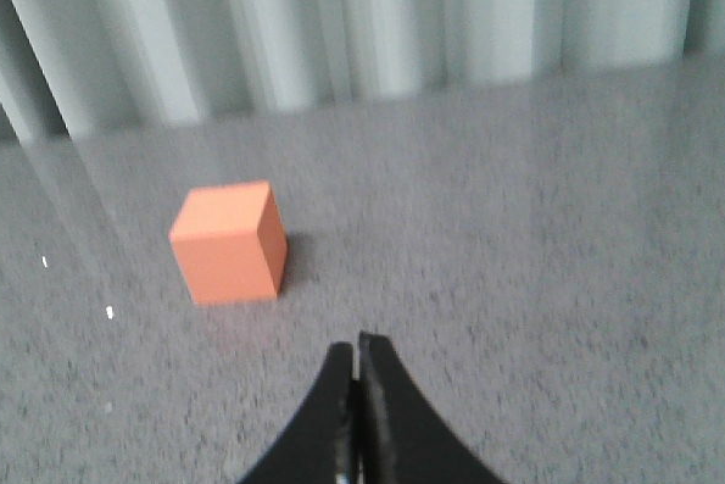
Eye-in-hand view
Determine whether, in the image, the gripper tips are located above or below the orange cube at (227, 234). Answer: below
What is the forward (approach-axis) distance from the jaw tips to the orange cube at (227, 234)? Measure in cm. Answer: approx. 26.8 centimeters
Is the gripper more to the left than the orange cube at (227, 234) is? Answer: no
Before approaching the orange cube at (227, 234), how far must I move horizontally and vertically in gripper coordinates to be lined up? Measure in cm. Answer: left 8.5 centimeters / down 7.7 centimeters
